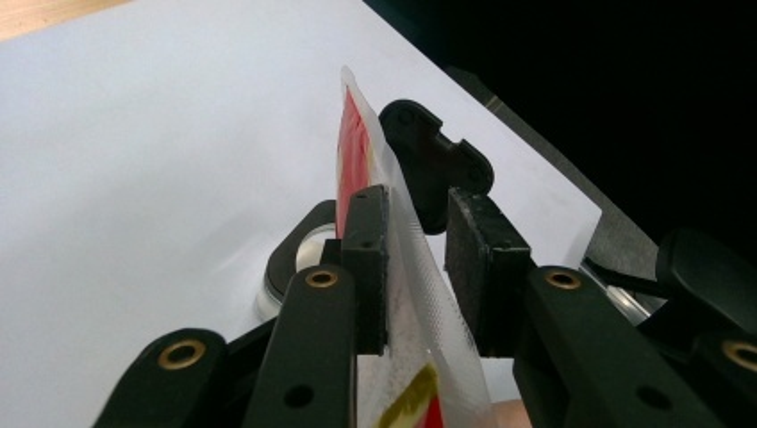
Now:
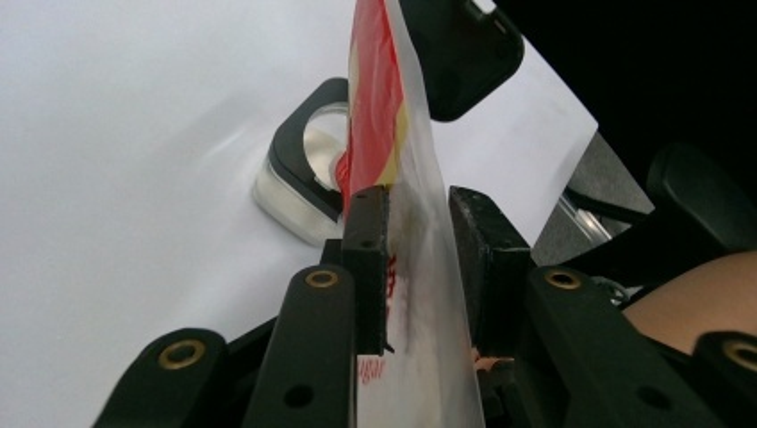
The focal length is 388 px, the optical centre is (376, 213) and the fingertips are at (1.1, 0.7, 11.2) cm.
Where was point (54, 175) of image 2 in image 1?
[72, 302]
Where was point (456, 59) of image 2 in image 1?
[435, 182]
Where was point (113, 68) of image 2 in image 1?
[134, 198]
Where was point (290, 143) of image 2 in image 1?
[283, 267]
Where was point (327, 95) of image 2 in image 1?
[320, 217]
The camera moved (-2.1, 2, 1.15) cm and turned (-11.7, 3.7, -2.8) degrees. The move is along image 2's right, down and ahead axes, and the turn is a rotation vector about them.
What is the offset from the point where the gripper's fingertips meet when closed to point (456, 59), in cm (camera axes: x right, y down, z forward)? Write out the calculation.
Same point in image 1: (435, 182)
Lens distortion: small
Without the rotation = (435, 182) rotated by (11.7, -3.7, 2.8) degrees = (415, 103)
Disparity in y = 103 - 59 = 44 px
Pixels from centre = 103 - 213 = -110 px
Depth = (focal length × move down - pixels from centre × move ahead) / disparity = (388 × 2 - (-110) × 1.15) / 44 = (776 - (-126.5)) / 44 = 902.5 / 44 = 20.5 cm
Right of the camera = (x - centre x) × depth / focal length = (456 - 376) × 20.5 / 388 = 4.2 cm
Down from the camera = (y - centre y) × depth / focal length = (59 - 213) × 20.5 / 388 = -8.1 cm
From the fingertips = (right, down, depth) - fingertips = (4.2, -8.1, 20.5) - (1.1, 0.7, 11.2) = (3.1, -8.8, 9.3) cm
Between the fingers? no
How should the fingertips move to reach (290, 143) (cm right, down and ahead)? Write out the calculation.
Same point in image 1: (283, 267)
Lens distortion: small
Without the rotation = (283, 267) rotated by (11.7, -3.7, 2.8) degrees = (256, 182)
Disparity in y = 182 - 143 = 39 px
Pixels from centre = 182 - 213 = -31 px
Depth = (focal length × move down - pixels from centre × move ahead) / disparity = (388 × 2 - (-31) × 1.15) / 39 = (776 - (-35.65)) / 39 = 811.65 / 39 = 20.8 cm
Right of the camera = (x - centre x) × depth / focal length = (290 - 376) × 20.8 / 388 = -4.6 cm
Down from the camera = (y - centre y) × depth / focal length = (143 - 213) × 20.8 / 388 = -3.8 cm
From the fingertips = (right, down, depth) - fingertips = (-4.6, -3.8, 20.8) - (1.1, 0.7, 11.2) = (-5.7, -4.5, 9.6) cm
Between the fingers? no
